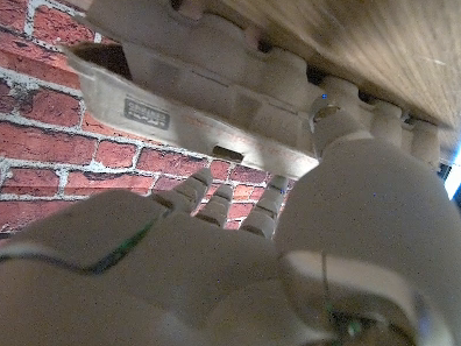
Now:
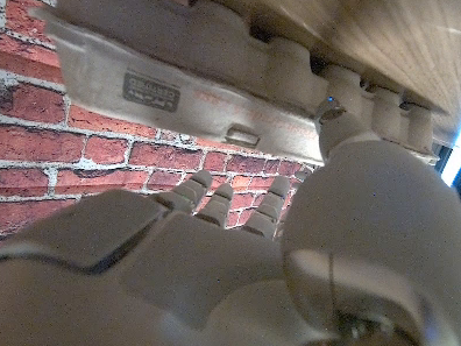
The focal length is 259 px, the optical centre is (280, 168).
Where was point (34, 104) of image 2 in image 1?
[52, 107]
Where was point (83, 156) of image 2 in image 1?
[93, 159]
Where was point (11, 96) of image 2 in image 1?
[31, 99]
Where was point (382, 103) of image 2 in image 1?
[382, 114]
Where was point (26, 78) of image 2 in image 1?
[46, 83]
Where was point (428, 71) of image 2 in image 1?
[423, 91]
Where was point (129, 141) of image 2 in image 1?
[138, 147]
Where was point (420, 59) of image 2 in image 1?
[416, 81]
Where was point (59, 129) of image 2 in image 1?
[73, 133]
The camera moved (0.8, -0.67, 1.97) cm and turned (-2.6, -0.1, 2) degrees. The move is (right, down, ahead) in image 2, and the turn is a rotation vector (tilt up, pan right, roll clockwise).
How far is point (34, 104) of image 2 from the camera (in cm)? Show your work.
In image 1: (52, 107)
Lens distortion: small, but non-square pixels can throw off triangulation
Depth by eye ≈ 47.4 cm
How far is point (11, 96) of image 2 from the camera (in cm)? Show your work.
In image 1: (31, 99)
Lens distortion: small, but non-square pixels can throw off triangulation
Depth by eye ≈ 45.1 cm
